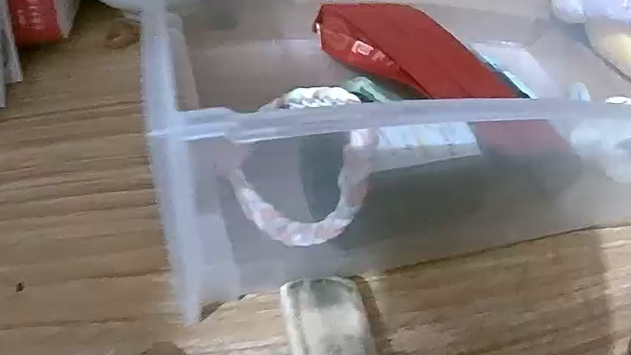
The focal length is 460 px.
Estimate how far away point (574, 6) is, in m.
0.211
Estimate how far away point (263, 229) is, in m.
0.113
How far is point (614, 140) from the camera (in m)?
0.113
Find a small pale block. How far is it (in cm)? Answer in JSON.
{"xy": [331, 343], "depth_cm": 13.2}
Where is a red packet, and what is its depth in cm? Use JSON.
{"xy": [410, 51], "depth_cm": 18.1}
